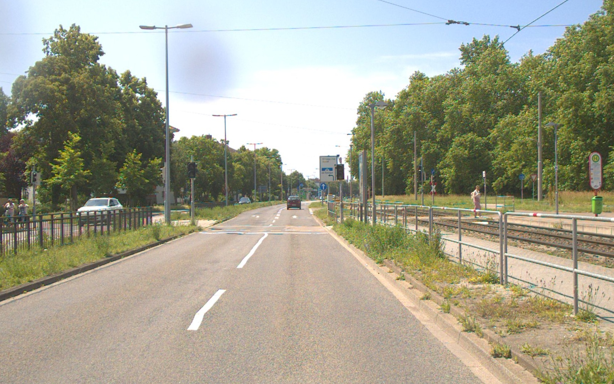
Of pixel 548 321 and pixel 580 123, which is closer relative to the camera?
pixel 548 321

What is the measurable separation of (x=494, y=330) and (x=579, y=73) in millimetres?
64481

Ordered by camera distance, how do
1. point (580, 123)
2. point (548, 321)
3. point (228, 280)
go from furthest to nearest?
point (580, 123)
point (228, 280)
point (548, 321)

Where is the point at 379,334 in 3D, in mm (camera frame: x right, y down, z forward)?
(804, 1501, 6712)

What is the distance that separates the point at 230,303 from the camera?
8.65m

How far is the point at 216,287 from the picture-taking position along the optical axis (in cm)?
997

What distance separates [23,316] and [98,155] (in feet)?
184

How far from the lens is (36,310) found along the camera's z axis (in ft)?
26.9

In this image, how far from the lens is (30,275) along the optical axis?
404 inches

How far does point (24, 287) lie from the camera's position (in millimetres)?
9551

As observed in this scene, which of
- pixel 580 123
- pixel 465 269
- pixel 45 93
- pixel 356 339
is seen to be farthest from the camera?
pixel 580 123

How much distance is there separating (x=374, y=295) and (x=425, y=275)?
33.9 inches

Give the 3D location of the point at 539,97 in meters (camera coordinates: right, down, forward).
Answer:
(27.88, -10.77, 72.86)

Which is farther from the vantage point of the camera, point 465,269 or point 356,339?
point 465,269

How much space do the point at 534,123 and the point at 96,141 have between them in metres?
49.2

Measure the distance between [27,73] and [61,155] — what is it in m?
7.94

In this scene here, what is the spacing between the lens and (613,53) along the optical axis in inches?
2367

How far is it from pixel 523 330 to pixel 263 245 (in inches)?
515

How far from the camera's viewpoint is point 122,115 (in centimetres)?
7257

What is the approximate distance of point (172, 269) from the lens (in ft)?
41.2

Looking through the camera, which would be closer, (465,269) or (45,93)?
(465,269)

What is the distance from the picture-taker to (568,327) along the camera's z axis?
227 inches

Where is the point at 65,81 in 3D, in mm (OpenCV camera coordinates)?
(-21108, -9233, 53550)
